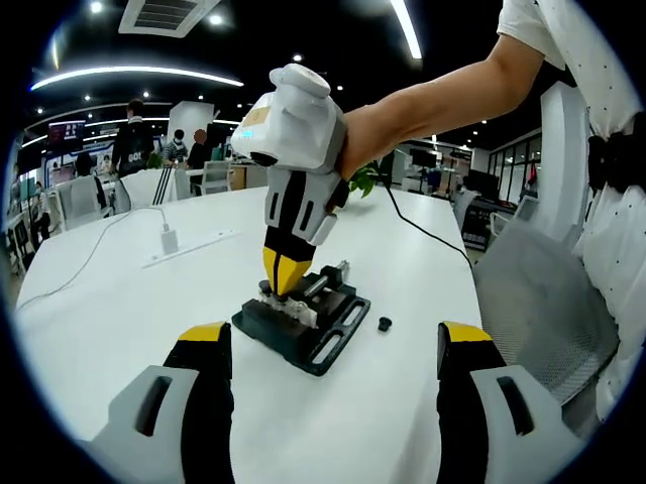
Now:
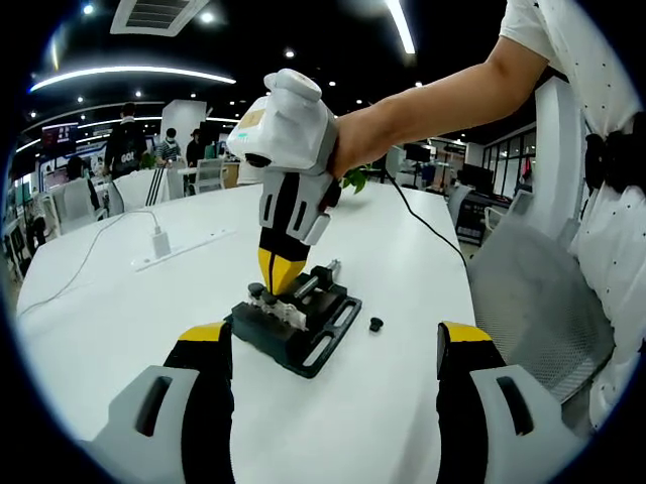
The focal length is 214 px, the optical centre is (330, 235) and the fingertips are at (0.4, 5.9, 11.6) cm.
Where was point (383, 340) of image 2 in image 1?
[391, 339]
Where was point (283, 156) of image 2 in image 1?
[289, 155]
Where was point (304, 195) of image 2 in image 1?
[311, 194]
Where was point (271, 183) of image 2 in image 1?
[277, 181]
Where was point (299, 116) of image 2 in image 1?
[306, 113]
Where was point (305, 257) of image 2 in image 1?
[311, 257]
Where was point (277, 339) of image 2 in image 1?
[287, 336]
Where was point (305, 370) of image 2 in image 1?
[314, 368]
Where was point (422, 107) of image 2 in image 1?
[428, 102]
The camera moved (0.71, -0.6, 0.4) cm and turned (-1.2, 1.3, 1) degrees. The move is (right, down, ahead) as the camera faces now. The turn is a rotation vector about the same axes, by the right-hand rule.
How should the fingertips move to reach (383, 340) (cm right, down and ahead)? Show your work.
Same point in image 1: (391, 339)
Lens distortion: too large to triangulate
Estimated depth ≈ 23.9 cm
Right of the camera ≈ 6.6 cm
Down from the camera ≈ 13.2 cm
From the fingertips = (right, down, depth) − fingertips = (6.6, 13.2, 23.9) − (0.4, 5.9, 11.6) = (6.2, 7.3, 12.3) cm
Is that point where the fingertips would close? no
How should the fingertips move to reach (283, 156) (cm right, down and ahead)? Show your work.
Same point in image 1: (289, 155)
Lens distortion: too large to triangulate
Estimated depth ≈ 14.5 cm
Right of the camera ≈ -3.4 cm
Down from the camera ≈ -5.7 cm
From the fingertips = (right, down, depth) − fingertips = (-3.4, -5.7, 14.5) − (0.4, 5.9, 11.6) = (-3.8, -11.6, 2.9) cm
Is that point where the fingertips would close? no
